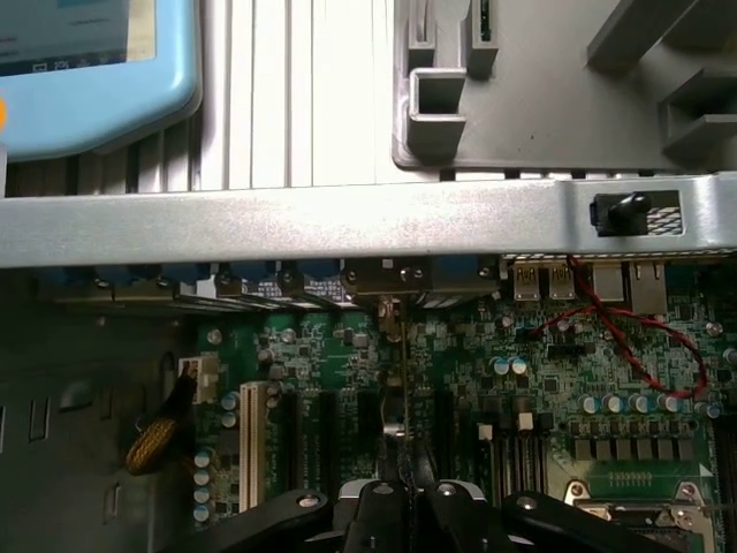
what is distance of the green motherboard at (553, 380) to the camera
9 inches.

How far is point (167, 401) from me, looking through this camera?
8 inches.

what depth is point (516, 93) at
11 inches.

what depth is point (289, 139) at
11 inches.

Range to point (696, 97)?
10 inches.

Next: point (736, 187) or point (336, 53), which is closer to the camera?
Point (736, 187).

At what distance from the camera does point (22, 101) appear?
10 inches.

